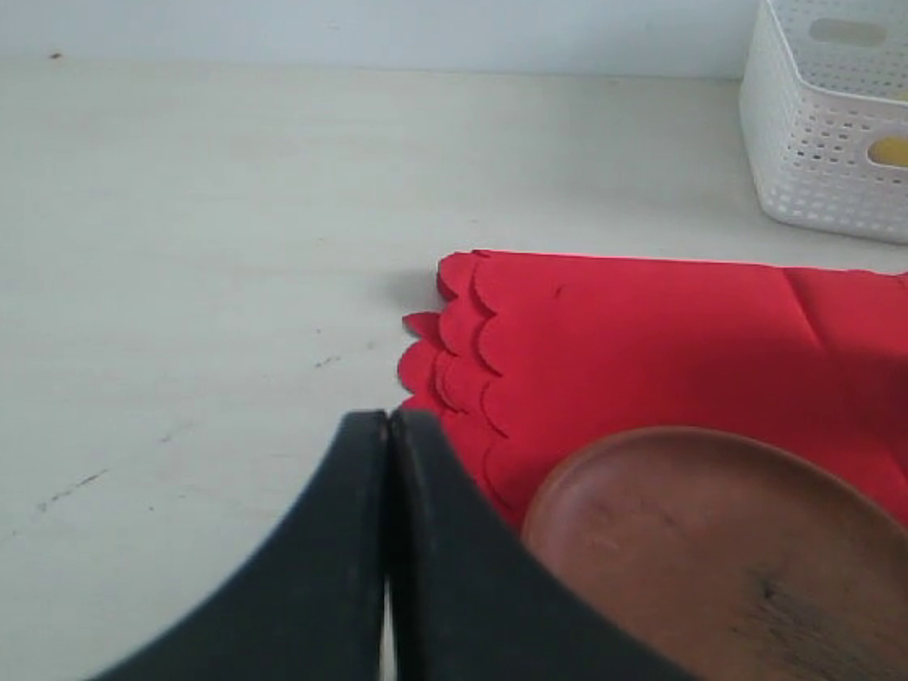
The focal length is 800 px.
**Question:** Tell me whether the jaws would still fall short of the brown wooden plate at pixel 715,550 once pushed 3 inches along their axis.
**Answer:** Yep.

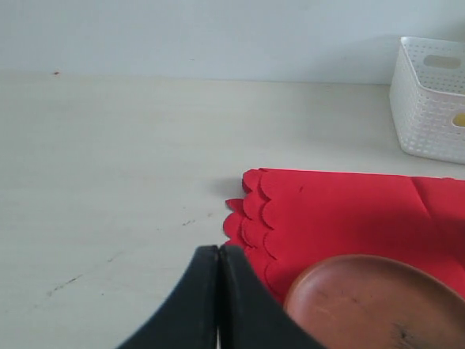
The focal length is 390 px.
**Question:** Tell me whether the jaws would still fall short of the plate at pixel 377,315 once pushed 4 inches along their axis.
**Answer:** Yep.

